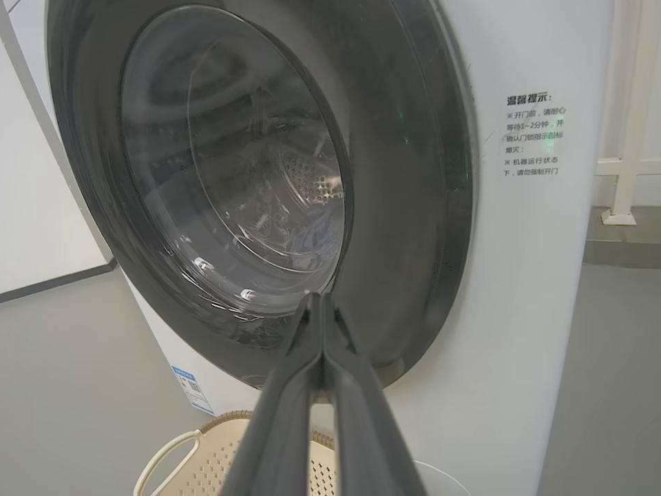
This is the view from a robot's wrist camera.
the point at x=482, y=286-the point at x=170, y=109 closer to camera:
the point at x=482, y=286
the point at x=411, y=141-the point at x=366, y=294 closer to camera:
the point at x=411, y=141
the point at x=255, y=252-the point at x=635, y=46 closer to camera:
the point at x=255, y=252
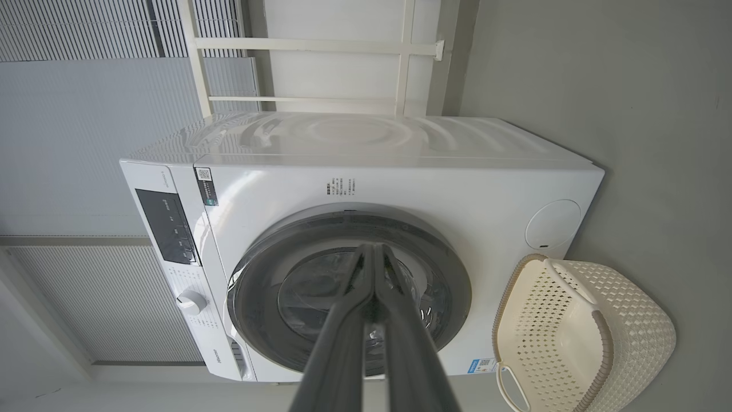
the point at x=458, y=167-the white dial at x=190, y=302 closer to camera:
the point at x=458, y=167
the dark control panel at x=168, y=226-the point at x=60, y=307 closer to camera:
the dark control panel at x=168, y=226
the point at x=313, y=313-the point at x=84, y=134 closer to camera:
the point at x=313, y=313
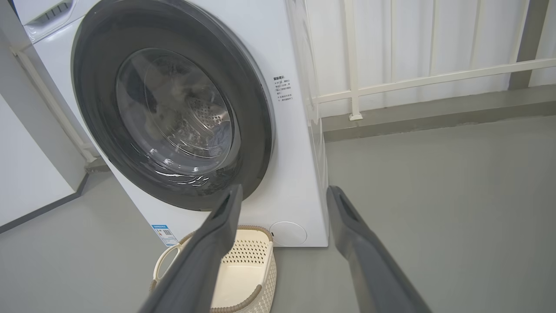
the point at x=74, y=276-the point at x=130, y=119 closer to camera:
the point at x=130, y=119
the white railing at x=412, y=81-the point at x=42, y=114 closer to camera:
the white railing at x=412, y=81
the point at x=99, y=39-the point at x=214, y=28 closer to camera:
the point at x=214, y=28
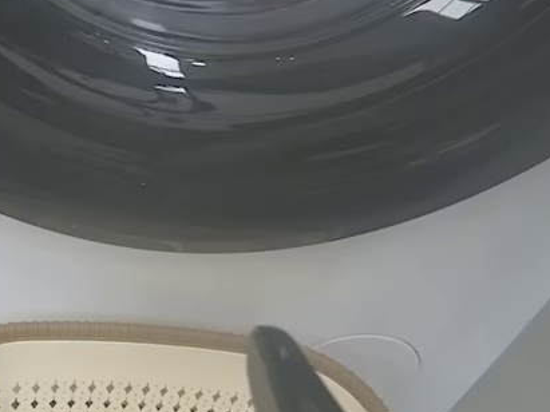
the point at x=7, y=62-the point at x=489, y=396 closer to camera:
the point at x=7, y=62
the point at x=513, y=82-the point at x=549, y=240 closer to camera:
the point at x=513, y=82
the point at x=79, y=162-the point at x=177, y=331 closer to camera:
the point at x=79, y=162
